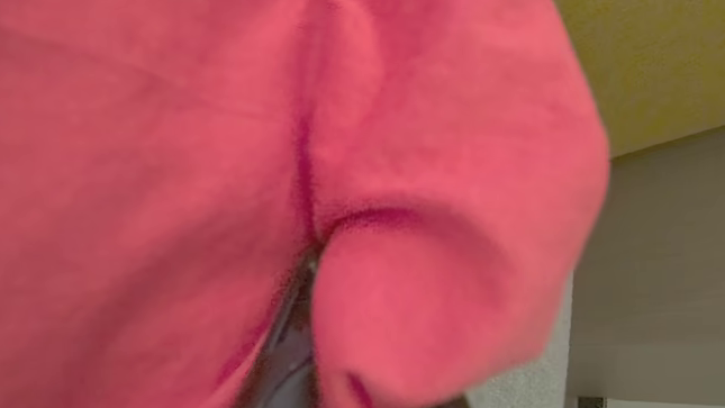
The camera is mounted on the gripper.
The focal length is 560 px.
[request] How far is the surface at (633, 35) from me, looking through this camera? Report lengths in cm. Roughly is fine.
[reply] 41cm.
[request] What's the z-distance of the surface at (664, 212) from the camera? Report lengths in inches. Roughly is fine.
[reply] That's 20in.
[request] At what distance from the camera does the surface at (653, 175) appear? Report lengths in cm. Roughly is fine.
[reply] Maybe 54cm.
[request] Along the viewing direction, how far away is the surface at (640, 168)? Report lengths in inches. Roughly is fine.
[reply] 22in, roughly.
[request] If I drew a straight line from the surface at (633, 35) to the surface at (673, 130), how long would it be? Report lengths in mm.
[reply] About 129mm apart.
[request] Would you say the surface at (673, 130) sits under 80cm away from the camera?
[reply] Yes
